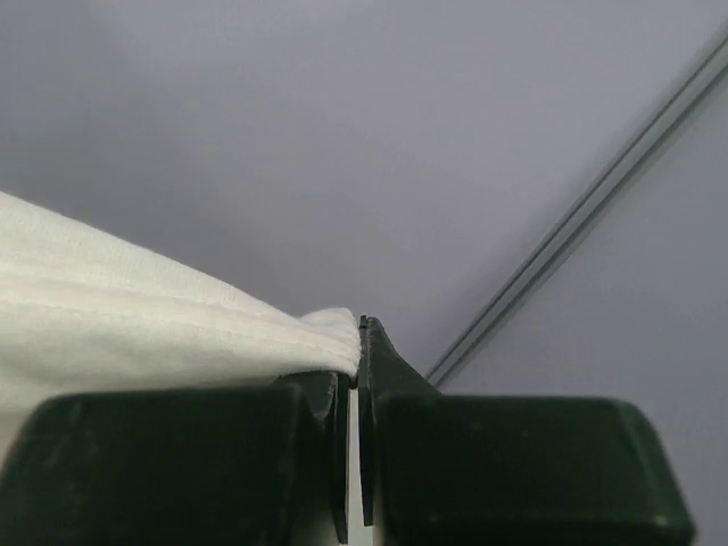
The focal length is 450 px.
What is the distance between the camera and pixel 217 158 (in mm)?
590

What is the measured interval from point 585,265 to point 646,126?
17.8 centimetres

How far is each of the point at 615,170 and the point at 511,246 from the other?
16.6 centimetres

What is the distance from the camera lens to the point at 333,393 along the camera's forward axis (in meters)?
0.08

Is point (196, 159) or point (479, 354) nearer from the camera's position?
point (196, 159)

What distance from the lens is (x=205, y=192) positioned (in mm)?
622

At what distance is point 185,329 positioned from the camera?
3.73 inches

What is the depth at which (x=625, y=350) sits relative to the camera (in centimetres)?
44.9

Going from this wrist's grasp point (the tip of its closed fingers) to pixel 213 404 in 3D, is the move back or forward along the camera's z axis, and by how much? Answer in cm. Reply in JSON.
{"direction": "back", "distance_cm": 11.5}

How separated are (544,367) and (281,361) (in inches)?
20.85

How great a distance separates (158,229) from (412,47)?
17.33 inches

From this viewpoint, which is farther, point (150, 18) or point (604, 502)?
point (150, 18)

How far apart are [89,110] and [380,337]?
1.984ft

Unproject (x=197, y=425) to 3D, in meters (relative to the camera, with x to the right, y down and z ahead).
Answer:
(-0.013, 0.012, 0.033)

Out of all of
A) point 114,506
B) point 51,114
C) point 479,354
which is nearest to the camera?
point 114,506

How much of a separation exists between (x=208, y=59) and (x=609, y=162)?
504 millimetres

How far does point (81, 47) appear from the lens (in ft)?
1.68

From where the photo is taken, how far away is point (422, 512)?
0.03 metres

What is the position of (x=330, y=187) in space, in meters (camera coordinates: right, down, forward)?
(-0.048, -0.116, 0.607)

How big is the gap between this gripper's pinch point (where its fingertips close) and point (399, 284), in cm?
55.7

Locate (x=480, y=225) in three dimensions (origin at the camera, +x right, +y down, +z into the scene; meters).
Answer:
(0.162, -0.066, 0.629)

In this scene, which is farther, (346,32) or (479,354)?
(479,354)

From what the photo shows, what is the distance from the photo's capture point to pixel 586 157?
56.0 centimetres

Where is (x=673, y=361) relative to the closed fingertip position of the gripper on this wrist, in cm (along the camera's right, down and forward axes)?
(27.9, 6.2, 24.6)

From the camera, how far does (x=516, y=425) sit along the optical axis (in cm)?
3.4

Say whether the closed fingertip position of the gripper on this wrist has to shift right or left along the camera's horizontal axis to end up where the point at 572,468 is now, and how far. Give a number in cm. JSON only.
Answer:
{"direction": "right", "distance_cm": 1.8}

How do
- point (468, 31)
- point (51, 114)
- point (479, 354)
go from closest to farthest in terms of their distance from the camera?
point (468, 31)
point (51, 114)
point (479, 354)
